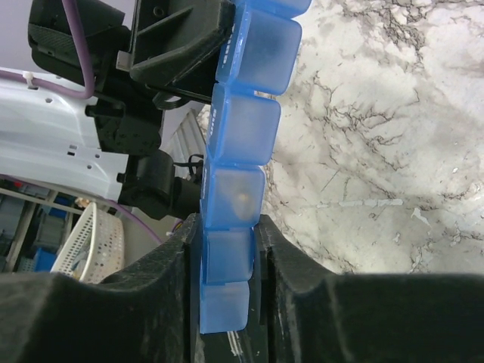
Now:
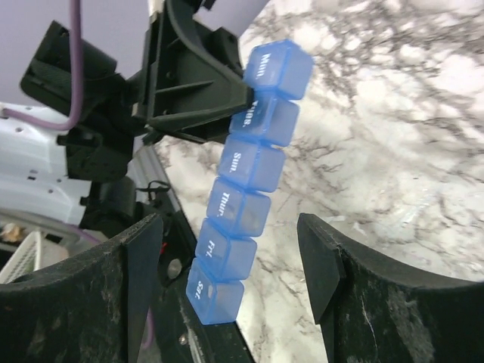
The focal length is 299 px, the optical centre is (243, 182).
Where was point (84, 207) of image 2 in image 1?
[121, 184]
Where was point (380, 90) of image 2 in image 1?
[459, 36]
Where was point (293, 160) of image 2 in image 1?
[342, 131]
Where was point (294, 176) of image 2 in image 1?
[342, 150]
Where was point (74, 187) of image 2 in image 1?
[111, 162]
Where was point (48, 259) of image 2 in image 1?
[105, 229]
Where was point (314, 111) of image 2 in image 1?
[369, 70]
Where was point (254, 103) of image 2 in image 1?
moved
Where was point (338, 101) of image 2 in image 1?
[401, 56]
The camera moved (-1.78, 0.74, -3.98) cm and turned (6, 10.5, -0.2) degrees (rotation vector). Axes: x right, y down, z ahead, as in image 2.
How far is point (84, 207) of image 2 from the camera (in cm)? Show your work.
Same point in image 1: (121, 184)
Lens distortion: small
With the camera's turn undone = (121, 184) rotated by (-6, -10.5, 0.2) degrees = (50, 217)
Parallax in x = 50 − 84 = -34 px
Pixels from centre = 50 − 243 = -193 px
Depth = (focal length × move right − pixels from centre × move ahead) ÷ parallax = (299 × (-1.78) − (-193) × (-3.98)) ÷ (-34) = (-532.22 − 768.14) ÷ (-34) = -1300.36 ÷ (-34) = 38.2 cm
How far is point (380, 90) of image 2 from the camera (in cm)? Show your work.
Same point in image 1: (459, 36)
Lens distortion: small
With the camera's turn undone = (459, 36) rotated by (-6, -10.5, 0.2) degrees = (378, 86)
Parallax in y = 86 − 90 = -4 px, too small to triangulate
Estimated depth ≈ 35.0 cm
